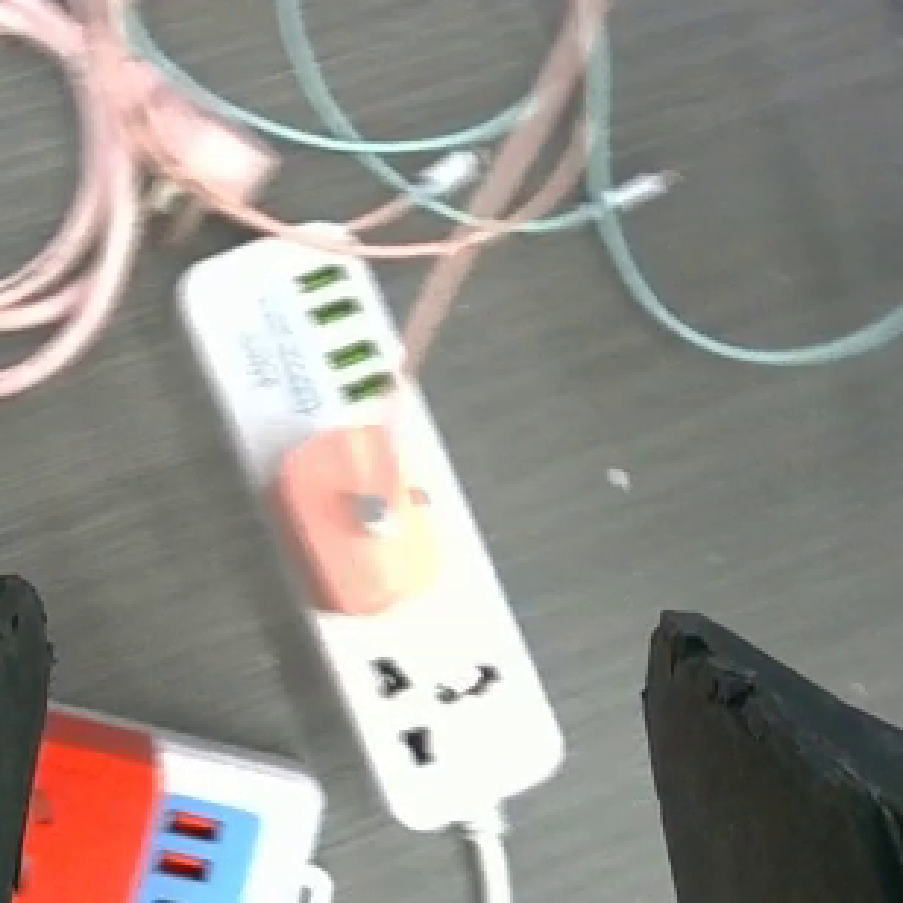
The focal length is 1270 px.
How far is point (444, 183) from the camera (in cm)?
37.0
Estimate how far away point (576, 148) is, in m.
0.381
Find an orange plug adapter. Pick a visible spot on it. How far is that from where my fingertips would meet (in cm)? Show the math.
Where the fingertips would meet: pixel (348, 631), depth ≈ 14.9 cm
Orange plug adapter: pixel (353, 508), depth ≈ 28.5 cm
Ahead = object depth − fingertip depth = 28.5 − 14.9 = 13.6 cm
Right of the fingertips ≈ -0.2 cm
Down from the fingertips ≈ -1.1 cm
Total distance = √(ahead² + right² + down²) = √(13.6² + (-0.2)² + (-1.1)²) = 13.6 cm
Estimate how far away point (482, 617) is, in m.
0.333
